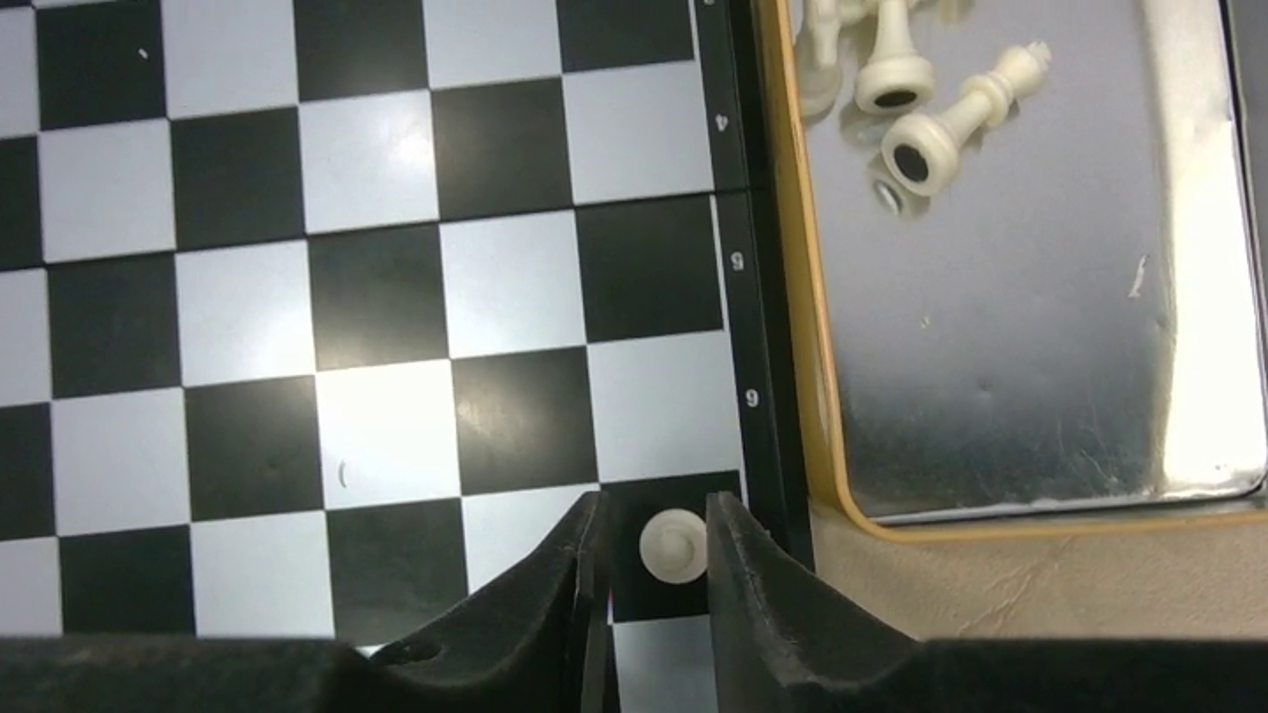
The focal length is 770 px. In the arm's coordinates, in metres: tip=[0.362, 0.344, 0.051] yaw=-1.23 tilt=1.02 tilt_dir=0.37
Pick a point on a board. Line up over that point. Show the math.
Board: at (342, 289)
Going straight down, the gripper lands at: (663, 509)
Error right in the picture ~ -0.074 m
Error up in the picture ~ 0.051 m
Picture right, in the arm's axes = (cos(yaw), sin(yaw)) = (cos(-1.23), sin(-1.23)) = (0.334, -0.942)
Picture up, in the arm's axes = (-sin(yaw), cos(yaw)) = (0.942, 0.334)
Move = error right * picture right + error up * picture up = -0.074 * (0.334, -0.942) + 0.051 * (0.942, 0.334) = (0.023, 0.087) m
Goal = tip + move = (0.362, 0.344) + (0.023, 0.087) = (0.385, 0.431) m
Distance to move = sqrt(0.023**2 + 0.087**2) = 0.090 m
Lined up before moving (within 0.02 m)? 0.090 >= 0.02, so no
